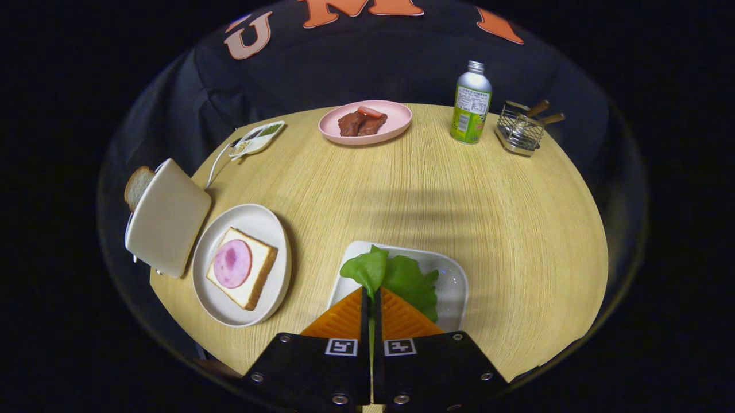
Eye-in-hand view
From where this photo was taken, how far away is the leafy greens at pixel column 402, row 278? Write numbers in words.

Sixteen centimetres.

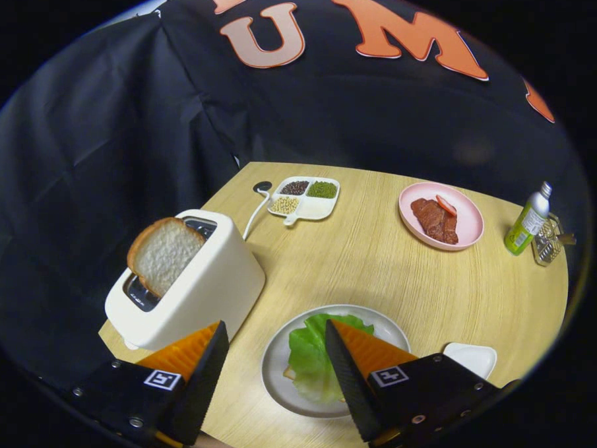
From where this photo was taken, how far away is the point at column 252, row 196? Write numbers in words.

Fifty-eight centimetres.

